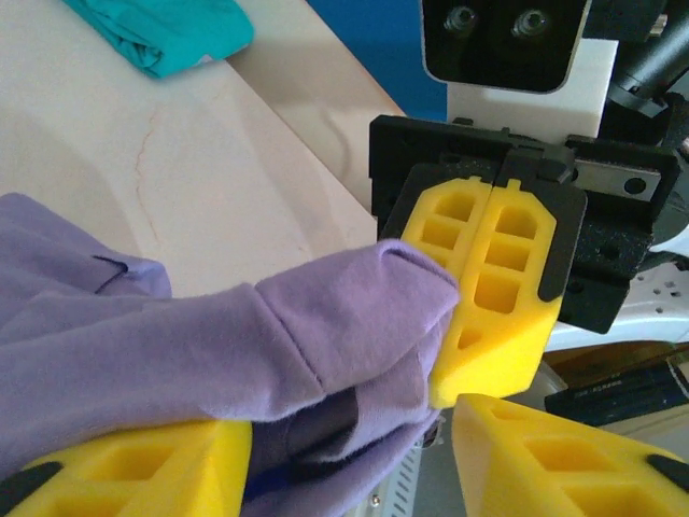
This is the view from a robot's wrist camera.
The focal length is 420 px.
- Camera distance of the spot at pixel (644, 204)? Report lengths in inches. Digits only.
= 5.4
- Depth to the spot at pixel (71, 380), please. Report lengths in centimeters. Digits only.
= 7.6
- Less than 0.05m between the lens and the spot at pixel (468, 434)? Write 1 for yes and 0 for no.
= 0
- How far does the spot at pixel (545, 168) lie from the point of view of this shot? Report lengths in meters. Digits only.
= 0.124
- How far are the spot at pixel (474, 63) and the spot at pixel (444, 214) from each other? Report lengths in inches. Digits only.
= 1.7
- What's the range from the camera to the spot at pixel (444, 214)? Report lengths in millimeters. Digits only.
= 127
